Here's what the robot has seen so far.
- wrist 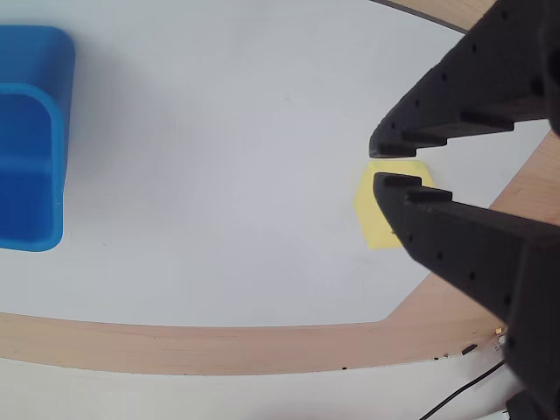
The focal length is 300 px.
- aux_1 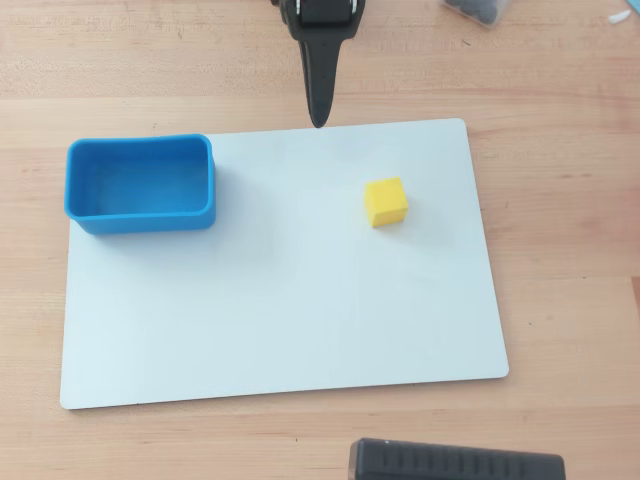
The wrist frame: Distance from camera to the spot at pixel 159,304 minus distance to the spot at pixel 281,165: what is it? Just about 88 mm.
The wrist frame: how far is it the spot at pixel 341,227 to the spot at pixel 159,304 Straight line: 220 mm.
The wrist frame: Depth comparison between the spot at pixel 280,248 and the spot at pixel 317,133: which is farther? That would be the spot at pixel 280,248.
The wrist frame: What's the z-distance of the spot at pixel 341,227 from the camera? The spot at pixel 341,227 sits about 306 mm away.
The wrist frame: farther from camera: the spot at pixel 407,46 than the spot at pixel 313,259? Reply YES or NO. NO
